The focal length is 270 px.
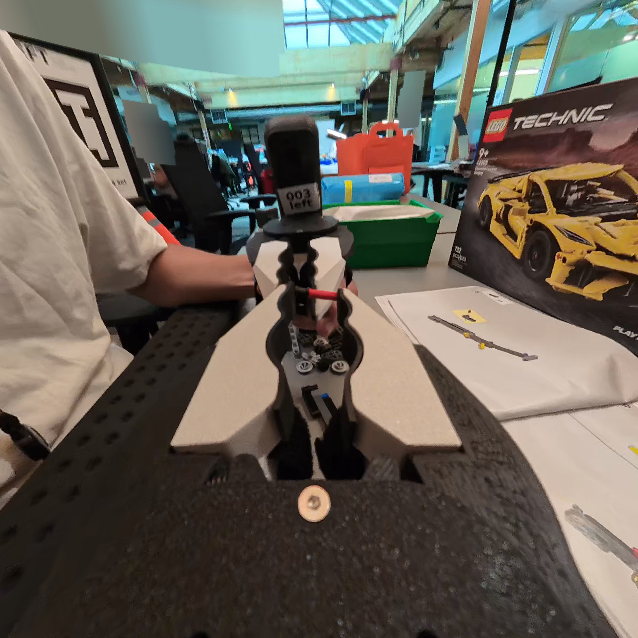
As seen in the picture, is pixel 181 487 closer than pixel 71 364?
Yes

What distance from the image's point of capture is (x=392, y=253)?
1.795ft

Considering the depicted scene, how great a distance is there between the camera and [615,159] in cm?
29.0

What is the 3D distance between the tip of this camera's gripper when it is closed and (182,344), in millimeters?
247

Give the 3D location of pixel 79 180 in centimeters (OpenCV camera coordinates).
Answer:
(-27.7, -16.1, 31.0)

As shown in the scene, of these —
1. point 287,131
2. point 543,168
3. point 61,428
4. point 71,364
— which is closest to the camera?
point 287,131

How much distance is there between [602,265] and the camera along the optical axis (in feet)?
1.028

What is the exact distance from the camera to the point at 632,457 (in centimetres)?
20.2

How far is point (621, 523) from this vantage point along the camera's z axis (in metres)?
0.168

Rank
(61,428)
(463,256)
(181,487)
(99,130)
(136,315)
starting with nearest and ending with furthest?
(181,487) → (61,428) → (136,315) → (463,256) → (99,130)

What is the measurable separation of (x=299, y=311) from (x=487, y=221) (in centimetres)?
43.9

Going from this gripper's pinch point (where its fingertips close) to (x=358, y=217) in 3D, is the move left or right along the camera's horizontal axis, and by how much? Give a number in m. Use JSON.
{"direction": "right", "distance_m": 0.077}

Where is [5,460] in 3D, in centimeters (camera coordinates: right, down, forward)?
(-24.3, 11.0, 20.8)

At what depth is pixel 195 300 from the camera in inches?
16.30

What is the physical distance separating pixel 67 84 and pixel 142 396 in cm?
70.2

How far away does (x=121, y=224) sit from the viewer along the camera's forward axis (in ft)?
1.173

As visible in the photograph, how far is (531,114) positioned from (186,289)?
1.779ft

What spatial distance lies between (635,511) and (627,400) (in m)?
0.111

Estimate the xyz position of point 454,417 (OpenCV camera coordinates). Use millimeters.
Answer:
(35, 25, 69)

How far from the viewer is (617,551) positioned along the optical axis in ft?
0.515

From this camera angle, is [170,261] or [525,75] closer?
[170,261]

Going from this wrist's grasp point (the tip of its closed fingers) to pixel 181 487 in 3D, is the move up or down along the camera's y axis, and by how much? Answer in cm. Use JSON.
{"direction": "down", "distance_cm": 5.0}

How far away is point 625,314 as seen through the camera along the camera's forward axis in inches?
11.86

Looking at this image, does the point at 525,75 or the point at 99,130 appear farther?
the point at 525,75

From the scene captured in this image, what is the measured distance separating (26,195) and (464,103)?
591.0 centimetres

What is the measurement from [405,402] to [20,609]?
0.224 m

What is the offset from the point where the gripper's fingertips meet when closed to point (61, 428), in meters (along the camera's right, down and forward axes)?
(-0.240, 0.117, 0.098)
